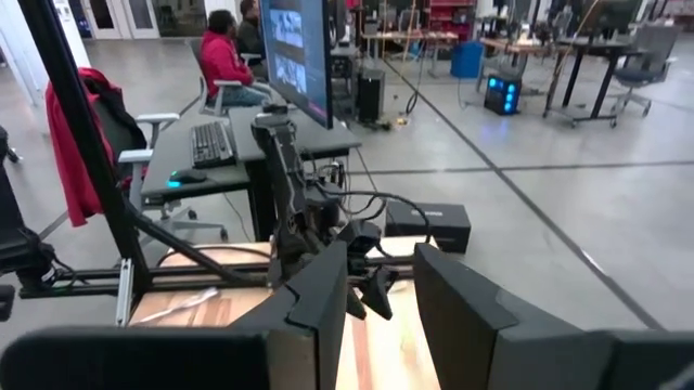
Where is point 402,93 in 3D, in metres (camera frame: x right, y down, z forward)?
(0.929, -1.704, 5.817)

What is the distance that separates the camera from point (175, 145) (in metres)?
1.466

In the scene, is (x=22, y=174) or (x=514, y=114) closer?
(x=22, y=174)

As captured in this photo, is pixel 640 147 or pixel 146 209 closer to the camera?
pixel 146 209

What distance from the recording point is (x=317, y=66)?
1.063m

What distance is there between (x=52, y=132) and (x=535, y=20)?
5.711m

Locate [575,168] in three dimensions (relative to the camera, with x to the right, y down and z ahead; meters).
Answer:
(2.339, -0.290, 3.577)

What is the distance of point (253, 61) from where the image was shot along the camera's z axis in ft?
11.884

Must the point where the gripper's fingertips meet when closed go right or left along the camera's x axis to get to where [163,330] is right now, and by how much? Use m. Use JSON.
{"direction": "left", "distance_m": 0.029}

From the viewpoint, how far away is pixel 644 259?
7.801 feet

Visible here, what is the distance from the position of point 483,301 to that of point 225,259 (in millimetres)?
970

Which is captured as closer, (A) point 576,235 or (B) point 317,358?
(B) point 317,358

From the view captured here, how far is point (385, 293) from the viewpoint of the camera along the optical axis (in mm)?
531

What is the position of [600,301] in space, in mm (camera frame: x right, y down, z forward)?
(1484, 615, 2043)

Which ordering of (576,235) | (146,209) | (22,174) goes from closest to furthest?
(146,209)
(576,235)
(22,174)

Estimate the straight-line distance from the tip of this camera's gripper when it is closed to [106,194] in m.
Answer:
0.783

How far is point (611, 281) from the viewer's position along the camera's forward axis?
218.3cm

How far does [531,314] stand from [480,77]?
6.803m

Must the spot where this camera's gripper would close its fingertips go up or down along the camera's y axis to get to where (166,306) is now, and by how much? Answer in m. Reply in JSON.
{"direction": "down", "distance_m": 0.238}

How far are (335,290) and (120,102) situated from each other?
2425 mm

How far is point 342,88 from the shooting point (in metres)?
4.652

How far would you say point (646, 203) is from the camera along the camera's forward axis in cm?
300.4

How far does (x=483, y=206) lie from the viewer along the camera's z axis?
295.1 centimetres

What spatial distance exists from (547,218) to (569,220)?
0.171 metres

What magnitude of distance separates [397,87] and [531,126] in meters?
2.278

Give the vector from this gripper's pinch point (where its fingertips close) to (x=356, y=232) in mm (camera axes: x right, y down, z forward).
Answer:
(4, 35, 420)

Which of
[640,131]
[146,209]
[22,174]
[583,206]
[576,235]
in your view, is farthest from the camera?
[640,131]
